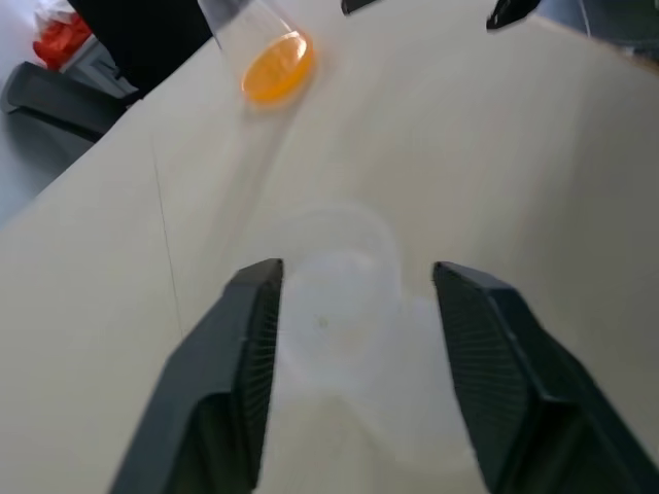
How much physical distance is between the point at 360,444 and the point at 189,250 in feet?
0.919

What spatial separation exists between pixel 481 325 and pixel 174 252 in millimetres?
391

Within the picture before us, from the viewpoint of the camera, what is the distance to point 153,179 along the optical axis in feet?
1.744

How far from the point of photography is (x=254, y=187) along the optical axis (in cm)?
39.9

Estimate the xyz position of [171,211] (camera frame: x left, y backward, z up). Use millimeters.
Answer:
(181, -463, 42)

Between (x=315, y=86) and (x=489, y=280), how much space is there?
1.326 ft

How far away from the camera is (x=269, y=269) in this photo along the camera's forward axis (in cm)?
8.8

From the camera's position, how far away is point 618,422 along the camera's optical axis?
61 mm

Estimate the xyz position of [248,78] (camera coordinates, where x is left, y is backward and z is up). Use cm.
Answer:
(9.3, -46.7, 19.7)

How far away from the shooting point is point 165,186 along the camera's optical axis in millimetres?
502

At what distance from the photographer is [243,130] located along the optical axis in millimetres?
465

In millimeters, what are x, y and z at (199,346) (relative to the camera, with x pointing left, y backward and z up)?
(21, -66, -16)

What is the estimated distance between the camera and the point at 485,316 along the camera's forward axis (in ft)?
0.236

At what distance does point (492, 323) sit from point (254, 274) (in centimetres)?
4.7

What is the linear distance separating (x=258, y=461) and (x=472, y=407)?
1.65 inches

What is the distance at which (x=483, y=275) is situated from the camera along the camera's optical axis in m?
0.088

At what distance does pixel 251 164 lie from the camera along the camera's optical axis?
16.64 inches
